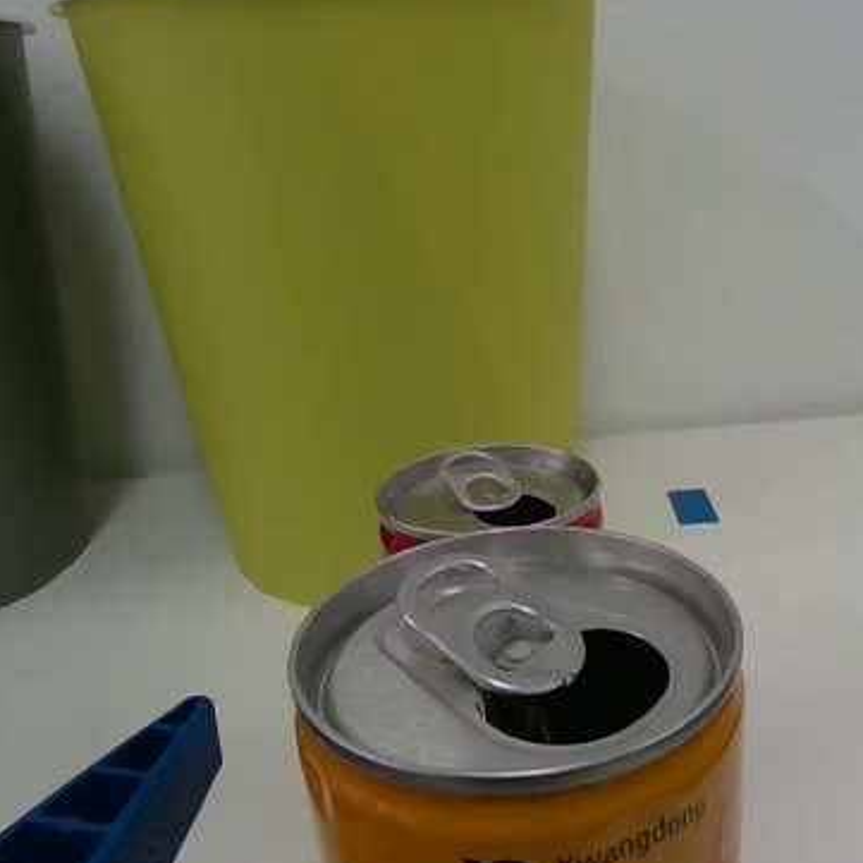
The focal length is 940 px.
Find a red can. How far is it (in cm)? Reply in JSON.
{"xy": [488, 500], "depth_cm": 21.5}
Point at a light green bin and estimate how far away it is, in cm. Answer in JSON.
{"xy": [357, 249], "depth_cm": 31.4}
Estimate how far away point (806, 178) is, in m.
0.50
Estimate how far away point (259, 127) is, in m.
0.29
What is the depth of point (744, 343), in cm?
53.5
